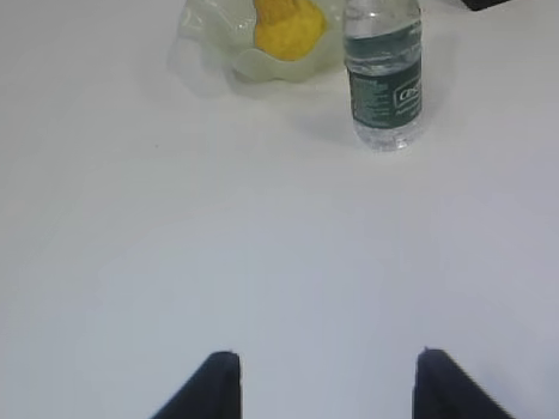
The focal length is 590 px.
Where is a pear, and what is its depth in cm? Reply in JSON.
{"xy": [287, 20], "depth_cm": 56.0}
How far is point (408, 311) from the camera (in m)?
0.40
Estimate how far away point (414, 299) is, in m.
0.41
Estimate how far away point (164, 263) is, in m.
0.47
